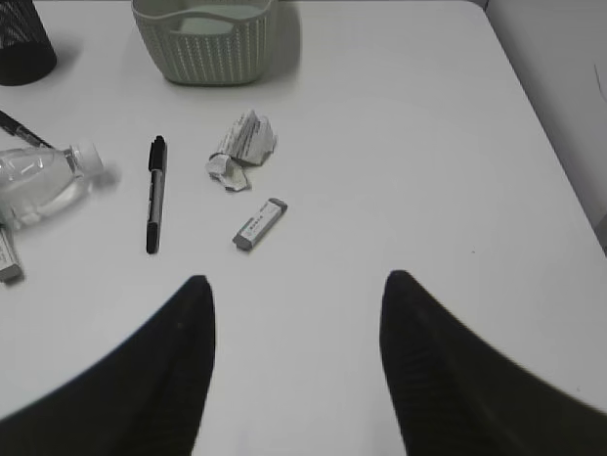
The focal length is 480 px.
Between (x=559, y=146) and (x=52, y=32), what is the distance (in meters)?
0.620

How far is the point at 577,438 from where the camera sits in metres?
0.059

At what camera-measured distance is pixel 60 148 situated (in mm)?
481

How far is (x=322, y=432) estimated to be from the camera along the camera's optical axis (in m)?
0.324

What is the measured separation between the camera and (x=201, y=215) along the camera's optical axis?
431 mm

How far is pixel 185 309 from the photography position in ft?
0.324

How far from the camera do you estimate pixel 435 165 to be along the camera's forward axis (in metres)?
0.472

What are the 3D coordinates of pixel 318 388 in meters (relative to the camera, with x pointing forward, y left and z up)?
(0.341, -0.010, -0.112)

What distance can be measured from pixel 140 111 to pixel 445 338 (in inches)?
19.55

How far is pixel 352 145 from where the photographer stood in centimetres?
48.8

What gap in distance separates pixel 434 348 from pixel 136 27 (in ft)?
2.111

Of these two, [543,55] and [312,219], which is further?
[543,55]

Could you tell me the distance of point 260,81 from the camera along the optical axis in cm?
55.0

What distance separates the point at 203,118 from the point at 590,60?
392 mm

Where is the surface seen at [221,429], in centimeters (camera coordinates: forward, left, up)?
(32.5, 5.4, -13.3)

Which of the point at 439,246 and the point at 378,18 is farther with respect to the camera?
the point at 378,18

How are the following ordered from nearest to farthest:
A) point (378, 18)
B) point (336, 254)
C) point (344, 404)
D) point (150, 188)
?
point (344, 404) < point (336, 254) < point (150, 188) < point (378, 18)

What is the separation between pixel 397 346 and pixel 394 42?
565mm

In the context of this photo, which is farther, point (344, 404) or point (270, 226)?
point (270, 226)

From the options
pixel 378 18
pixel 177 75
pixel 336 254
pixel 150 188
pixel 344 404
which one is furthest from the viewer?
pixel 378 18

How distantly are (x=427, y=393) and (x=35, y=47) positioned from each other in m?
0.590

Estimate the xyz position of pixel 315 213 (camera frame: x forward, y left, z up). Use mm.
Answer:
(434, -11, 13)

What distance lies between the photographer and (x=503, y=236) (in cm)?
42.1
